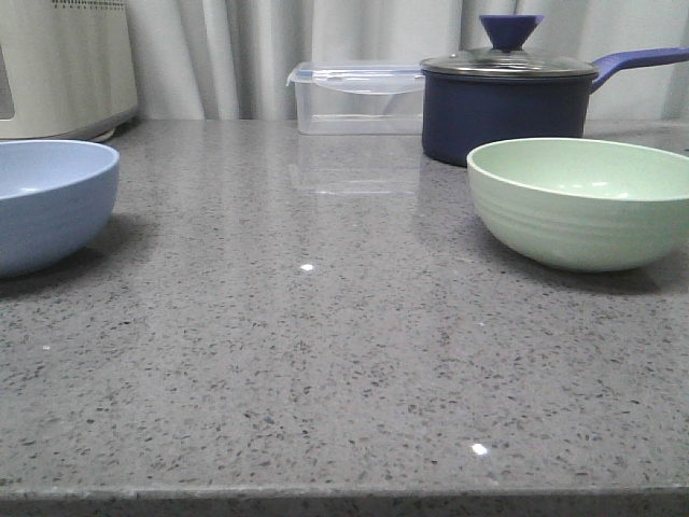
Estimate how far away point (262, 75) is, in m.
0.76
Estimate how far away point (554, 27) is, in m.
0.73
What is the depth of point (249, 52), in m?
0.80
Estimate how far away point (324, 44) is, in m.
0.73
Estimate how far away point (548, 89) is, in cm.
46.7
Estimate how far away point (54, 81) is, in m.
0.50
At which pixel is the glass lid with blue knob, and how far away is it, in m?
(508, 57), 0.516 m
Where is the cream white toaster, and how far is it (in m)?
(70, 65), 0.522 m
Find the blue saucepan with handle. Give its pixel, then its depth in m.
(492, 93), 0.473 m
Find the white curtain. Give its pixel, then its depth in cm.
(198, 59), 78.9 cm
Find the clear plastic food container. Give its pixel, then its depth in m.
(368, 98), 0.816 m
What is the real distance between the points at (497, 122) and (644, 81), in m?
0.41
